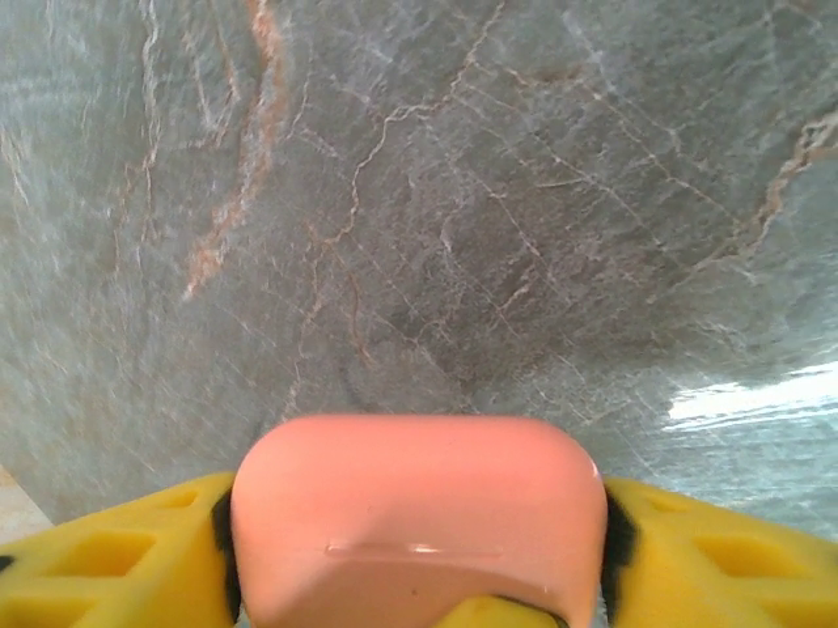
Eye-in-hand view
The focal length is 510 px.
What's the left-right separation from the fingertips to the coral-pink charging case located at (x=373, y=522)? Tell me briefly.
Answer: Best guess: 0.007 meters left.
